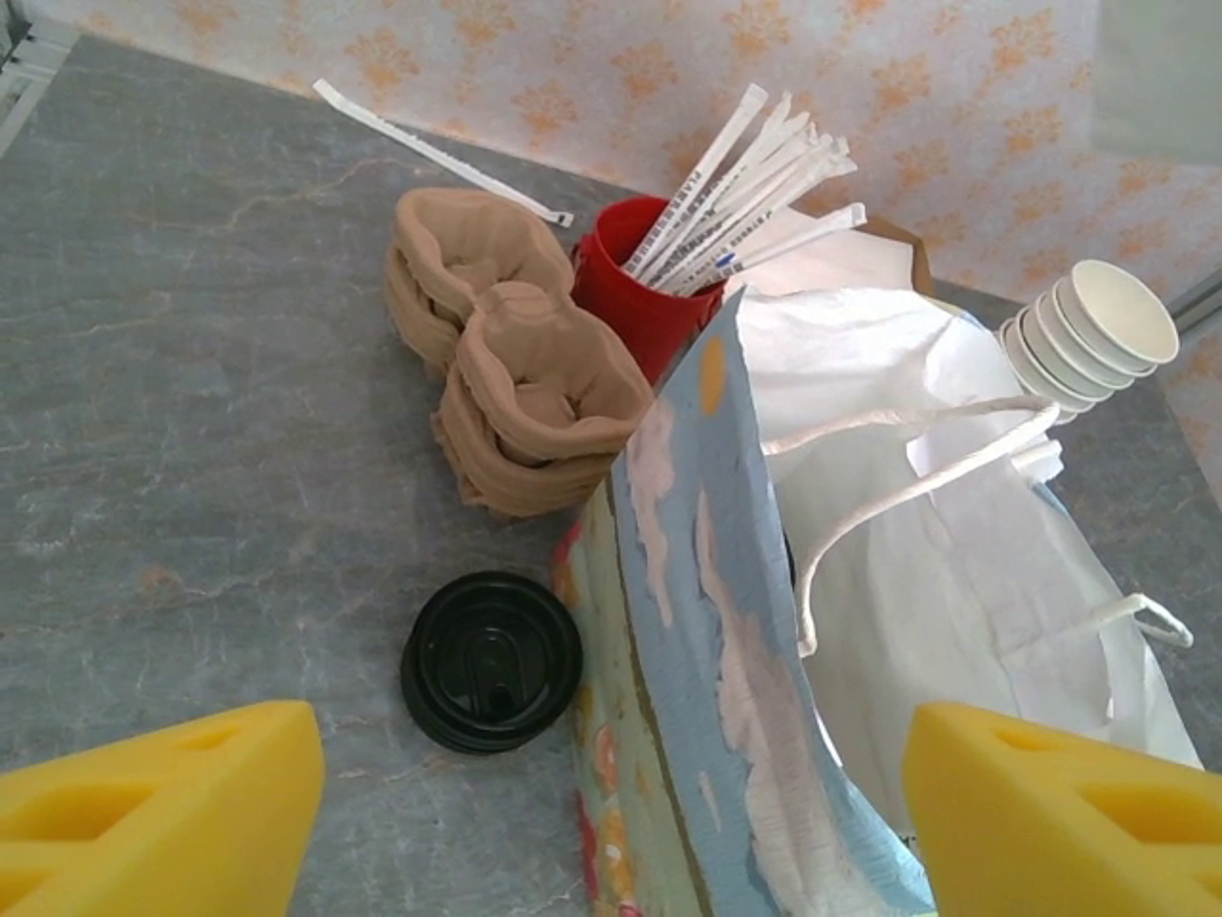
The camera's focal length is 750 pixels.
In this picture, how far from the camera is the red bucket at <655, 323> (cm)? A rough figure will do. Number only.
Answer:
50
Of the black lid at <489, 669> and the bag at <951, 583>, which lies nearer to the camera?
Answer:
bag
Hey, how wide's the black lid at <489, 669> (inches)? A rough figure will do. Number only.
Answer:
4
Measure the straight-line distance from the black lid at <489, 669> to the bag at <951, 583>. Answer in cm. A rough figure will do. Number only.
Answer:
23
